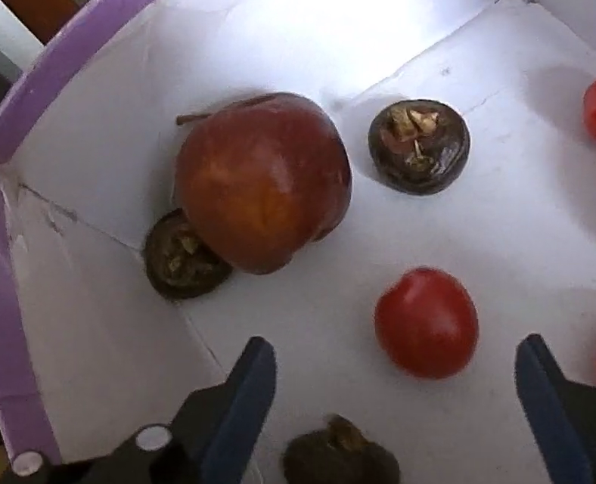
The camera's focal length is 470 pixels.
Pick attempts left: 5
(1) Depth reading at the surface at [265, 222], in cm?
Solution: 14.8
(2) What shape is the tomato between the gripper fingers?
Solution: It is roughly round.
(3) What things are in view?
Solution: A red apple, red tomatoes, dark brown round items with dry tops, and gripper fingers in a white container.
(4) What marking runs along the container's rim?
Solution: A purple band
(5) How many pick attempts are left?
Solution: 5 attempts
